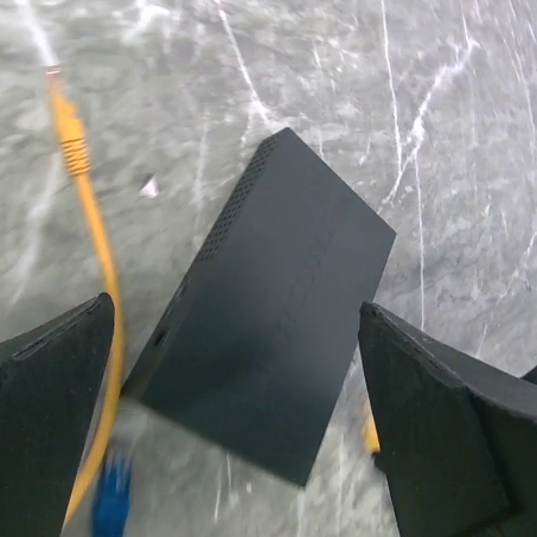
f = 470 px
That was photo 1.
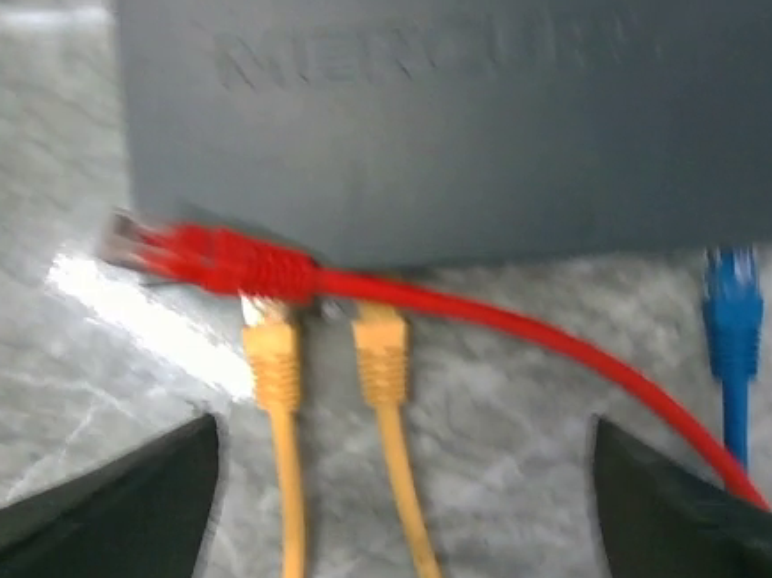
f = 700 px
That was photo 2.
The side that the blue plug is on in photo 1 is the left.
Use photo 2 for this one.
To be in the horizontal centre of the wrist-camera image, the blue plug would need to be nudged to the left.
